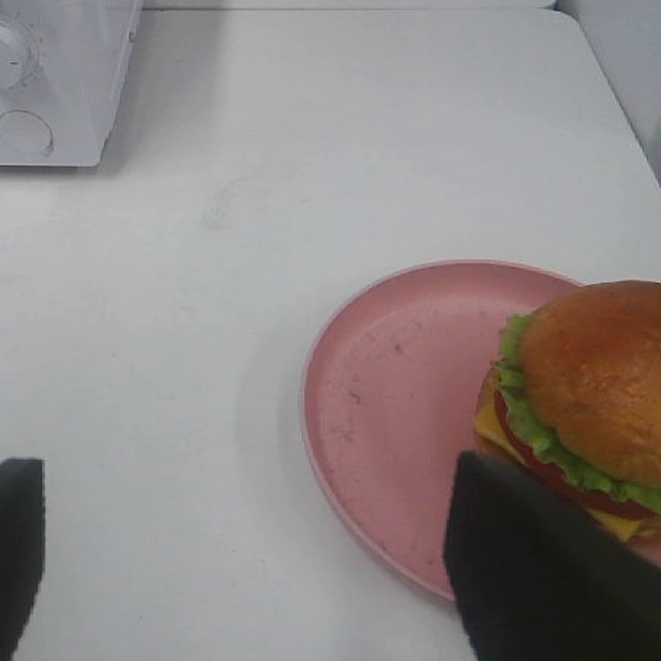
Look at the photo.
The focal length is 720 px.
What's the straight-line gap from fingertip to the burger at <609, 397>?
Approximately 0.239 m.
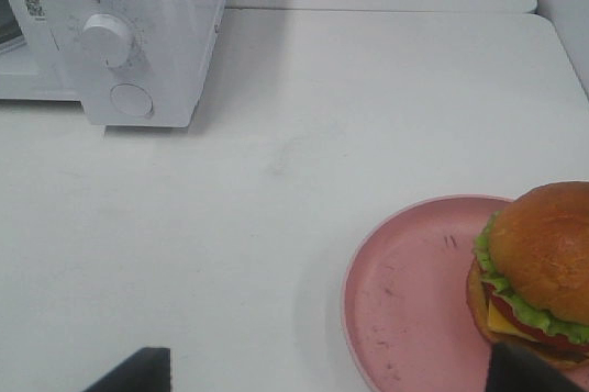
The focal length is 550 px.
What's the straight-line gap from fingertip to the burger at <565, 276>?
Approximately 0.219 m.
